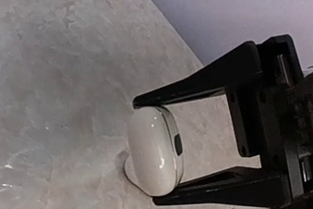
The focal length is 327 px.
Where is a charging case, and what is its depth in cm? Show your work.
Pixel: (155, 151)
Endpoints: (128, 151), (176, 151)
Apparent span = 176 − 128 = 48 px
True span ≈ 2.7 cm
Distance from the camera = focal length × true span / apparent span = 327 × 2.7 / 48 = 18.4 cm
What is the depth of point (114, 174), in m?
0.341
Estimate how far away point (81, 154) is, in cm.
33.0
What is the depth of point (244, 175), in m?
0.179
